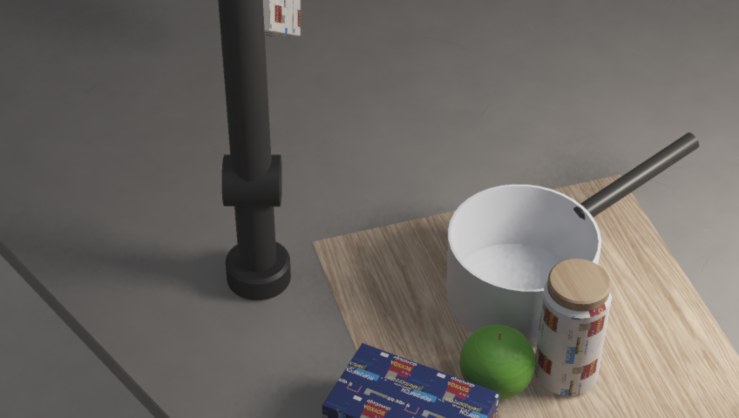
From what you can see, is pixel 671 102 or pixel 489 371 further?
pixel 671 102

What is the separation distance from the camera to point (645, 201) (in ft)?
5.938

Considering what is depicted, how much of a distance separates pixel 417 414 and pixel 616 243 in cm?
40.0

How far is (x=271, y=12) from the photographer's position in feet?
5.926

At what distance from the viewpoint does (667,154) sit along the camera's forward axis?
169.6cm

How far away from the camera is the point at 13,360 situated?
2.834m

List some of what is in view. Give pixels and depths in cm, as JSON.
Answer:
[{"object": "jar", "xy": [572, 326], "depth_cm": 150.3}]

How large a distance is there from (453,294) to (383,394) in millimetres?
190

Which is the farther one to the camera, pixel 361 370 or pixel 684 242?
pixel 684 242

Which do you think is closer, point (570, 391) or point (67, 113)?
point (570, 391)

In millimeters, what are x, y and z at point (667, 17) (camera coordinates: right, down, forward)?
(426, -273, 2088)

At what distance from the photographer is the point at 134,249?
1.745m

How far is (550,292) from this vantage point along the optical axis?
4.927ft

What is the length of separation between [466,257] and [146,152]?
443 millimetres

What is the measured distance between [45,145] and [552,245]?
0.661m

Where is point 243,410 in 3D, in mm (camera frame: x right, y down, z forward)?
(-135, 216, 1569)

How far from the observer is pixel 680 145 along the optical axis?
5.582ft

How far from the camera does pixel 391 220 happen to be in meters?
1.783
